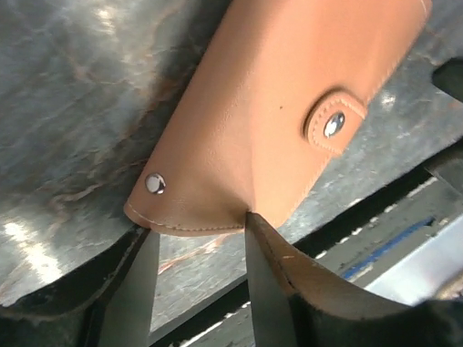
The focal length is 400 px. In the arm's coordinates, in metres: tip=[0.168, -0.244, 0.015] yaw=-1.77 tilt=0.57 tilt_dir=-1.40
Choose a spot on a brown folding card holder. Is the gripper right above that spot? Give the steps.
Brown folding card holder: pixel (329, 9)
Where the gripper would land: (200, 218)
Offset right in the picture ≈ 0.035 m
Offset up in the picture ≈ 0.074 m
Picture right, in the arm's axes = (cos(yaw), sin(yaw)) = (cos(-1.77), sin(-1.77)) = (-0.198, -0.980)
Picture up, in the arm's axes = (-sin(yaw), cos(yaw)) = (0.980, -0.198)
Move = offset right × picture right + offset up × picture up = 0.035 × (-0.198, -0.980) + 0.074 × (0.980, -0.198) = (0.066, -0.049) m
Goal = tip + move = (0.168, -0.244) + (0.066, -0.049) = (0.234, -0.293) m
Distance to move = √(0.066² + (-0.049)²) = 0.082 m
Lined up (within 0.02 m)? 0.082 ≥ 0.02, so no
